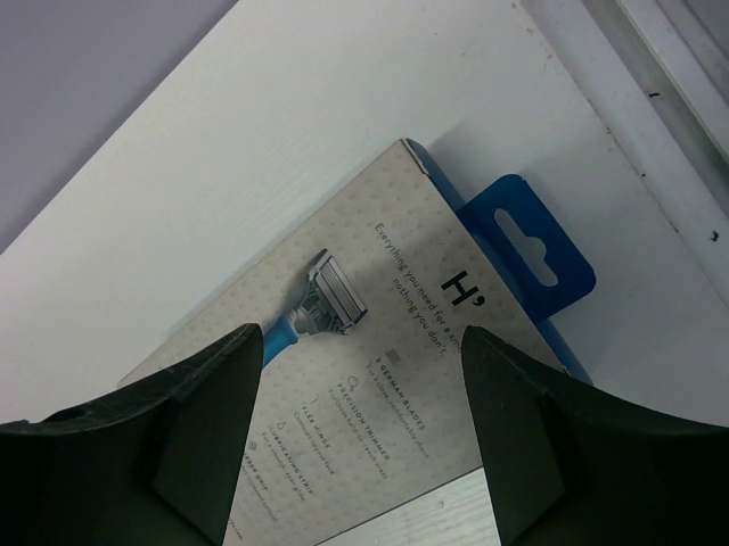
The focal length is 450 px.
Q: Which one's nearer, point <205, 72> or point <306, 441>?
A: Point <306, 441>.
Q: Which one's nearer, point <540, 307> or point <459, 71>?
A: Point <540, 307>.
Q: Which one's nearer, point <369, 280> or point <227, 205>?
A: Point <369, 280>.
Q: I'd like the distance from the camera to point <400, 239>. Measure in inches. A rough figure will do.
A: 6 inches.
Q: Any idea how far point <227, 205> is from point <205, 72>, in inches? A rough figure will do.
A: 3 inches.
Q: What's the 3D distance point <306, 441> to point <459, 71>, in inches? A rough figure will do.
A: 6 inches.
